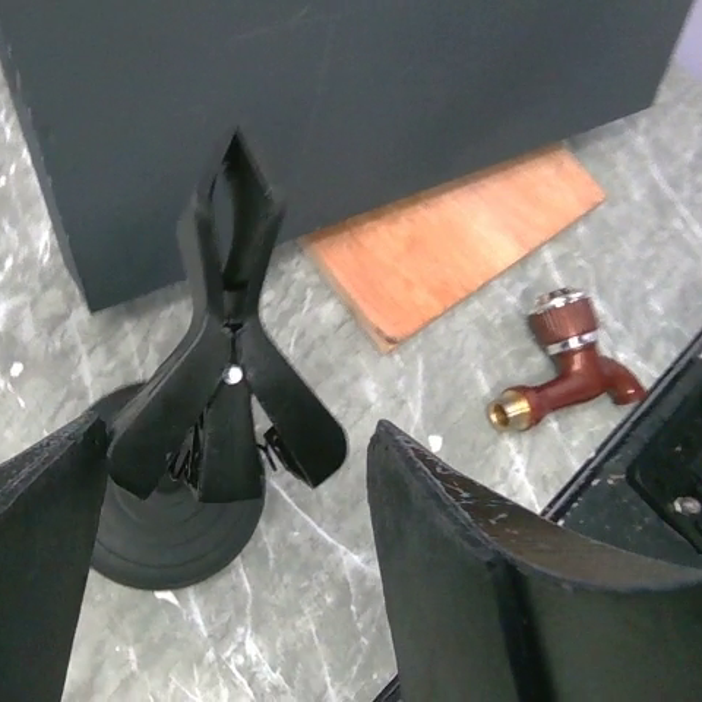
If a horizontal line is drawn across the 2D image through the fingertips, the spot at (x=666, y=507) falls below it.
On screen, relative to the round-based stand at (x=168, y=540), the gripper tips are higher.
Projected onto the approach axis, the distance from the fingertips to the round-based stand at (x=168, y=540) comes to 0.047 m.
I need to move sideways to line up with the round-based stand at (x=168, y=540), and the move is 0.042 m to the left.
